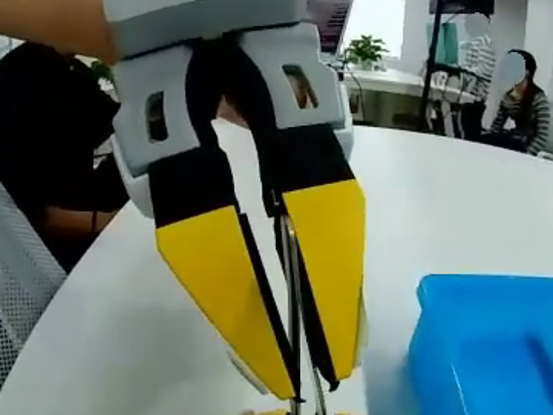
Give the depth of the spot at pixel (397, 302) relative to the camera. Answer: The depth is 20.6 cm.
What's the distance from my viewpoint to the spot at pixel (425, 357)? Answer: Roughly 13.4 cm from the viewpoint.
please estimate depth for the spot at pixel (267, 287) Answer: I'd estimate 7.3 cm.
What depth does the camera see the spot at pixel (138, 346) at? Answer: Estimated at 17.6 cm.
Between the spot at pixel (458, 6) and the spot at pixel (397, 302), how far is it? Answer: Best guess: 188.5 cm.
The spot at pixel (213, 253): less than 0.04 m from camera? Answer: No
